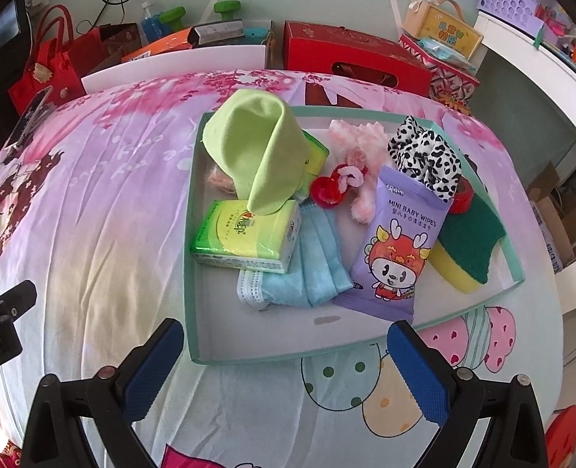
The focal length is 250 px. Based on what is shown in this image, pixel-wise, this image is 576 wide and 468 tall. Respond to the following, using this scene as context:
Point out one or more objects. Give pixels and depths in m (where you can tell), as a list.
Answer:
- green tissue pack (245, 239): 0.145 m
- white shelf (537, 67)
- shallow teal tray (195, 286): 0.157 m
- yellow-green sponge (468, 242): 0.167 m
- cow-print scrunchie (426, 154): 0.144 m
- purple baby wipes pack (394, 246): 0.153 m

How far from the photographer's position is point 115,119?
263mm

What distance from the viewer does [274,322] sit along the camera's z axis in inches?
6.13

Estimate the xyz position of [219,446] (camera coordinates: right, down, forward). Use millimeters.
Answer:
(-43, 135, 108)

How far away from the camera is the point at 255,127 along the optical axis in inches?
6.13

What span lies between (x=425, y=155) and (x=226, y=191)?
0.517ft

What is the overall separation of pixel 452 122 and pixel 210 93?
0.397 meters

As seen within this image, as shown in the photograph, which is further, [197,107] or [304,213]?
[197,107]

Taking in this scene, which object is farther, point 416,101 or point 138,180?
point 416,101

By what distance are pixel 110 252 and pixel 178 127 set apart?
16.7 cm

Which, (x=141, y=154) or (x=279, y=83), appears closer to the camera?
(x=141, y=154)

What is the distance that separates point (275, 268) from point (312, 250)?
1.17 inches

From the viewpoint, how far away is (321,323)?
15.8cm

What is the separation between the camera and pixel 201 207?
193 mm

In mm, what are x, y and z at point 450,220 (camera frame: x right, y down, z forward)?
(139, -14, 176)

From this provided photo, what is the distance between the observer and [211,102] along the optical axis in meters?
0.285

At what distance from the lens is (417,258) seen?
5.90 inches

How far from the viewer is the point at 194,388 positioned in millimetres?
127
